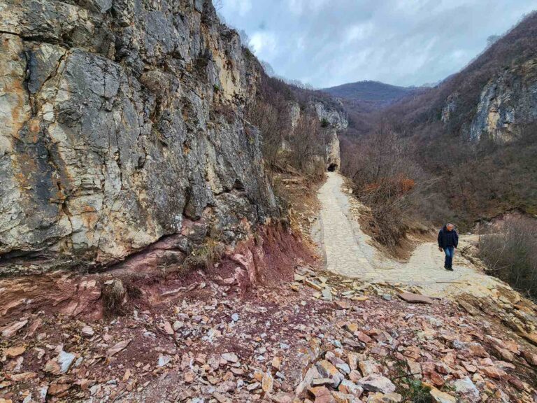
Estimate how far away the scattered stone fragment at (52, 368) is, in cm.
267.8
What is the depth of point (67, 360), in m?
2.771
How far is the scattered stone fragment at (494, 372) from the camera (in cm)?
341.0
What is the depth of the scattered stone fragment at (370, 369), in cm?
343.6
